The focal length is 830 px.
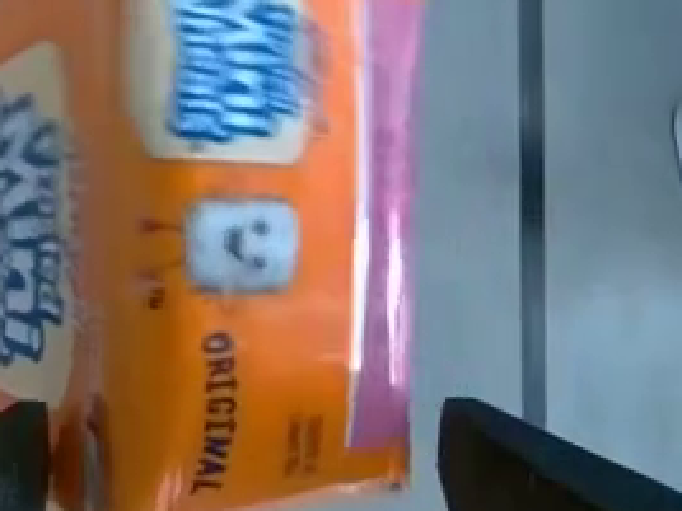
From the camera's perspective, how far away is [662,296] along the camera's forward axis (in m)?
2.138

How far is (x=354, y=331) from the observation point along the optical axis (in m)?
0.098

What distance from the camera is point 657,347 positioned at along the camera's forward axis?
7.010 ft

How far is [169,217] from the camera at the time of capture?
0.275 ft

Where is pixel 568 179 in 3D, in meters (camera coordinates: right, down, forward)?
(0.476, -0.162, 1.914)

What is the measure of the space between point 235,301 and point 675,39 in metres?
2.244

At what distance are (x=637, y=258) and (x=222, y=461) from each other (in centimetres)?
209.4

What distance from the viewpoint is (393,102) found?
0.100 metres

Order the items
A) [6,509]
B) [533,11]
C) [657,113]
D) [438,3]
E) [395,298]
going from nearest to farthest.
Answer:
[6,509] < [395,298] < [438,3] < [533,11] < [657,113]

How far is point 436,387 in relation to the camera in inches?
66.53

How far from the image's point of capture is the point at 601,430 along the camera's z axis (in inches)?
79.34

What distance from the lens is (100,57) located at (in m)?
0.085

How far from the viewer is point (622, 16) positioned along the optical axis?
78.91 inches

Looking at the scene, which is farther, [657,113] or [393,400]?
[657,113]

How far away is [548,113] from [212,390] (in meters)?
1.859

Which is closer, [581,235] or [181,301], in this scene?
[181,301]

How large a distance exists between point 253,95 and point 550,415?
190.6 cm

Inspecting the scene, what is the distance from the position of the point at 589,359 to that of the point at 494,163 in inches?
20.79

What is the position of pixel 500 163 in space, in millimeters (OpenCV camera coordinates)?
(311, -184, 1779)

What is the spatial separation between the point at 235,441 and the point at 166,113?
0.036m

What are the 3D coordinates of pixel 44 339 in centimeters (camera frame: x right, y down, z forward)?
(-3.9, 1.1, 10.4)

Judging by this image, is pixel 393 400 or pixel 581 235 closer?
pixel 393 400

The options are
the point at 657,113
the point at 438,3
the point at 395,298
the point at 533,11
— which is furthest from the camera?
the point at 657,113
